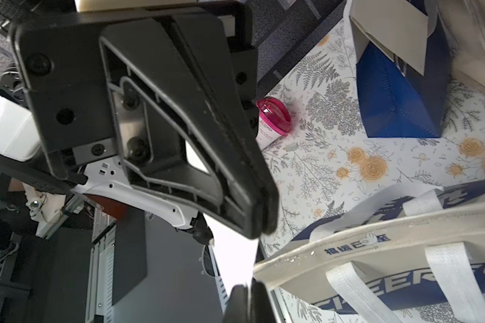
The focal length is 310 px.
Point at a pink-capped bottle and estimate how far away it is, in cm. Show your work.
Pixel: (275, 122)
Opposite edges: (273, 141), (274, 97)
Size in pixels = sqrt((274 - 273)^2 + (141 - 97)^2) = 44 px
Actual size ≈ 9.5 cm
Distance from the camera = focal length * actual size / size in pixels = 310 * 9.5 / 44 = 66.9 cm
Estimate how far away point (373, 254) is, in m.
0.25
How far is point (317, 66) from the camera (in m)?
0.74
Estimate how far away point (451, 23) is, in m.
0.47
